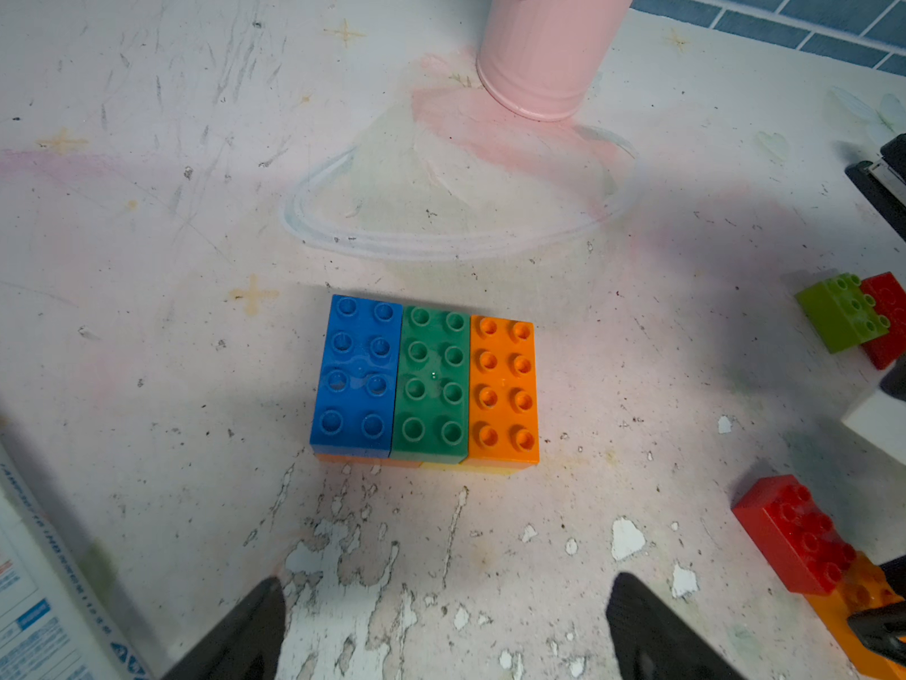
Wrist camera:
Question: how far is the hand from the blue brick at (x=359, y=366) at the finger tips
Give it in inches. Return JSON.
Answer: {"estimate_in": 3.6}

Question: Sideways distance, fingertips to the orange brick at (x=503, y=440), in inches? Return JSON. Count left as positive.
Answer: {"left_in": -0.9}

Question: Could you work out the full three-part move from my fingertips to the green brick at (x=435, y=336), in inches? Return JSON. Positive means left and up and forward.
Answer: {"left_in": 0.2, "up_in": 0.7, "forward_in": 3.9}

